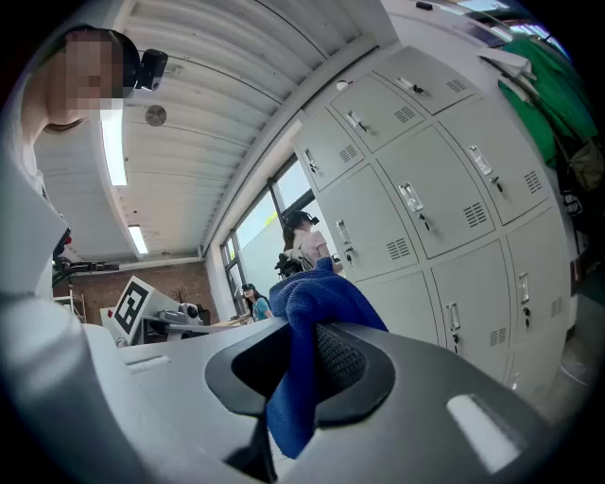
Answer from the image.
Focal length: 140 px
Prompt: So is the spot at pixel <410, 214> further from the camera than 30 cm, would you say?
Response: yes

Prompt: At which pixel can you see any lockers, and how far away, in centimetres?
Response: <425, 209>, 39 cm

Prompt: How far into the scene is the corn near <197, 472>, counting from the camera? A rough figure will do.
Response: I'd need a view that shows the corn, and this one doesn't.

Prompt: What's the camera's distance to the cloth near <307, 313>? A rough figure will do.
Response: About 9 cm from the camera.

